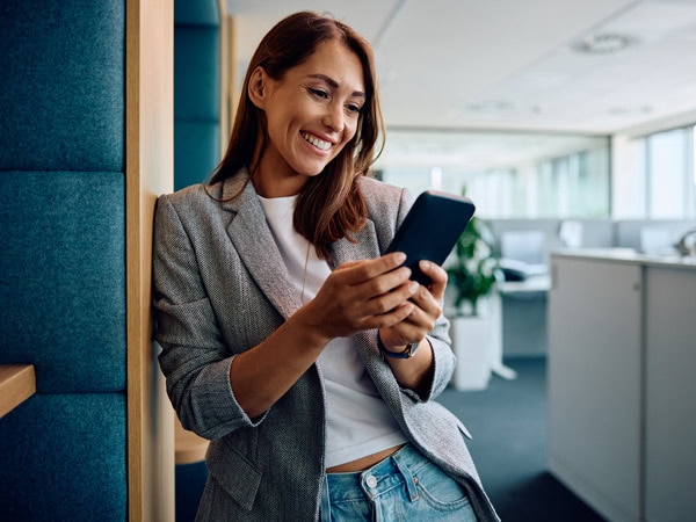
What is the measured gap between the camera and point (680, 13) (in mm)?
3770

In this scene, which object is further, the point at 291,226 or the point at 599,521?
the point at 599,521

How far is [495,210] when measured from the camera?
1334 cm

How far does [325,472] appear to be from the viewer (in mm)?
824

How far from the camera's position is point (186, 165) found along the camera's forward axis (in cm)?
236

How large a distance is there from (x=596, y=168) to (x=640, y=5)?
220 inches

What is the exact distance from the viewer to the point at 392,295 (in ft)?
2.18

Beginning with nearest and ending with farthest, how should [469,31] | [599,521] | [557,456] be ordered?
[599,521]
[557,456]
[469,31]

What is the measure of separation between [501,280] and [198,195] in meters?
4.33

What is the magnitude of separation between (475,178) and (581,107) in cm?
716

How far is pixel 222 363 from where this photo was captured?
78 centimetres

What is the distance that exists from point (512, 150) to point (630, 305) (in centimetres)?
856

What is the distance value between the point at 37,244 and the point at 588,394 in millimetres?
2349

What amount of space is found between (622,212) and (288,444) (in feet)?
29.1

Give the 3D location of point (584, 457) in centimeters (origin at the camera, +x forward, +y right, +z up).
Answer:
(248, 106, -88)

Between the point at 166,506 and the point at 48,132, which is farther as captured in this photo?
the point at 166,506

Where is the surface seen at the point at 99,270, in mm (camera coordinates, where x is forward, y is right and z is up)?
(722, -325, -13)

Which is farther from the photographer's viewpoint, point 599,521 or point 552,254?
point 552,254

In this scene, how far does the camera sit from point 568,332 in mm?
2598

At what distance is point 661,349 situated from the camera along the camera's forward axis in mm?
1996

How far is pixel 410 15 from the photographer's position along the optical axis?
12.7ft

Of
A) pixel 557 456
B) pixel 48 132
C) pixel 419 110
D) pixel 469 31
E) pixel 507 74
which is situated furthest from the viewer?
pixel 419 110

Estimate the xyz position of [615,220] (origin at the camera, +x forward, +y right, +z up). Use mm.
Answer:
(5586, 2705, 405)
